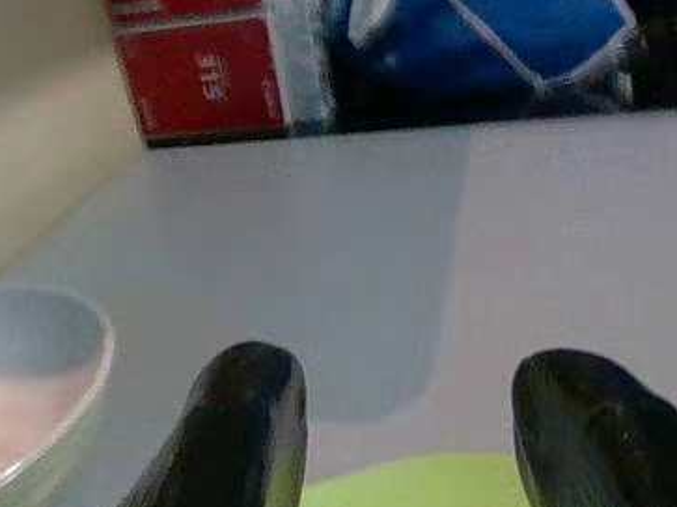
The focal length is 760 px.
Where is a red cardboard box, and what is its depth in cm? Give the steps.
Position in the image: (198, 79)
Opposite edges: (129, 88), (275, 72)
Span in pixels = √((275 - 129)² + (88 - 72)²) = 147 px
Actual span ≈ 14.1 cm
Depth = focal length × actual span / span in pixels = 760 × 14.1 / 147 = 72.9 cm
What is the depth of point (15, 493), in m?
0.21
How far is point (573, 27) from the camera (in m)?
0.65
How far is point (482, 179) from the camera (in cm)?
50.2
